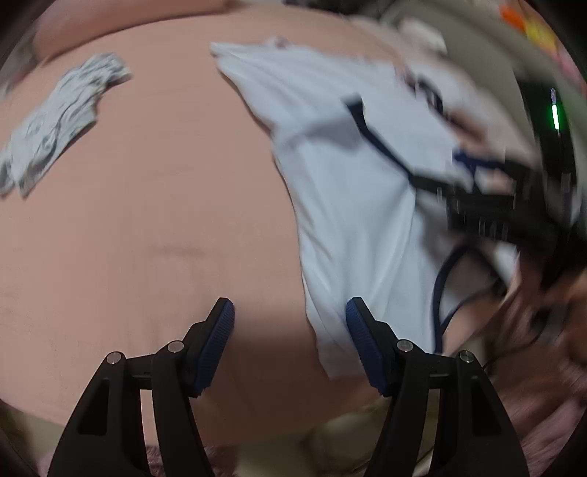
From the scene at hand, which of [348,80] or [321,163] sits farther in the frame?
[348,80]

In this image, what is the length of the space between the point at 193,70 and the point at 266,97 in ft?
0.456

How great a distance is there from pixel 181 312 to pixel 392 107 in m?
0.364

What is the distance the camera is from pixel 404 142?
0.227m

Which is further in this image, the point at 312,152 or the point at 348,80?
the point at 348,80

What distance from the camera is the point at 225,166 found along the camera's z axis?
0.168 m

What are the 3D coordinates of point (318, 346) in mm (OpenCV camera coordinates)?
(17, 62, 127)

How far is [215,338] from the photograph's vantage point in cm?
8.7

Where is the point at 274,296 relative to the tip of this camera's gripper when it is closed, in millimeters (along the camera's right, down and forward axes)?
(-9, -2, 7)

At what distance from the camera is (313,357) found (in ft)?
0.419

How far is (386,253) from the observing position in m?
0.151

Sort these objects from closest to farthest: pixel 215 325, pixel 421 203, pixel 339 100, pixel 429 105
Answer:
pixel 215 325, pixel 421 203, pixel 339 100, pixel 429 105

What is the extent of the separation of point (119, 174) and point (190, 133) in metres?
0.076

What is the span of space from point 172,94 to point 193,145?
0.109 m

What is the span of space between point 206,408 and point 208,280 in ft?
0.267

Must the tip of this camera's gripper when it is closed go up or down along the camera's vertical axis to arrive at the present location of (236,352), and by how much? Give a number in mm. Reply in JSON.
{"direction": "down", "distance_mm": 29}

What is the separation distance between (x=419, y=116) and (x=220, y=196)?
34.3cm

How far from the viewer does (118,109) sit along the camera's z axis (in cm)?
17.3

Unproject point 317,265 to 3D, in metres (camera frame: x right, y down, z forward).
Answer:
(0.017, 0.013, 0.138)

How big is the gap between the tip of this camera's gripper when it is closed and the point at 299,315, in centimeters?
1.3

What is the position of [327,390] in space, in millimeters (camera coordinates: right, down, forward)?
(23, 93, 120)

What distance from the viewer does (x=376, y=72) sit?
34.3 cm

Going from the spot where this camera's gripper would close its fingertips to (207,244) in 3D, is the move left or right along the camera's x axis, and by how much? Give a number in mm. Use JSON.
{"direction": "left", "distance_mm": 53}

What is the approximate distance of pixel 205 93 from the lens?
20.5cm

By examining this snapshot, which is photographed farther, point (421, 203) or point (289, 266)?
point (421, 203)

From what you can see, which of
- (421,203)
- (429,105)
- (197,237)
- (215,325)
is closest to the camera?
(215,325)

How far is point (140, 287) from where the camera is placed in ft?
0.393
